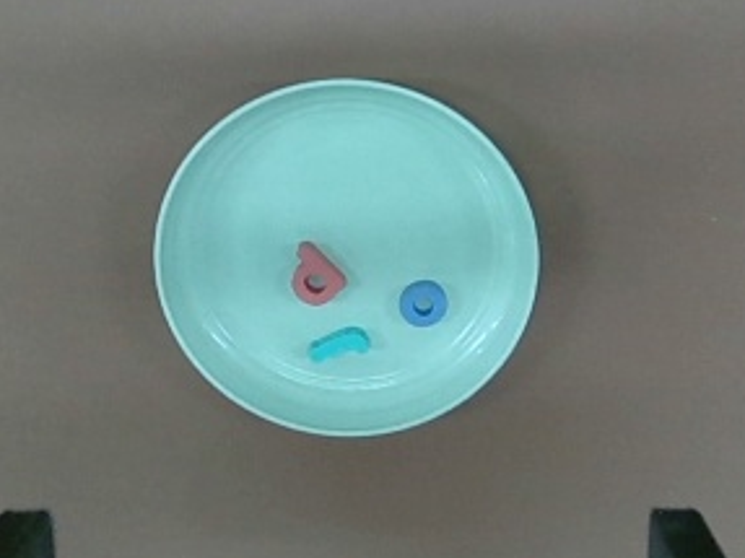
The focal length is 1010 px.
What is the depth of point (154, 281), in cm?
54.9
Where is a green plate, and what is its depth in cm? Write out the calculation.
Position in the image: (367, 172)
Edges: (157, 258), (538, 258)
Apparent size = 538 - 157 = 381 px
True size ≈ 19.7 cm
Depth = focal length · true size / apparent size = 1010 · 19.7 / 381 = 52.2 cm
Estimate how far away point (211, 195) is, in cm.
52.5
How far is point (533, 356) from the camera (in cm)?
56.4
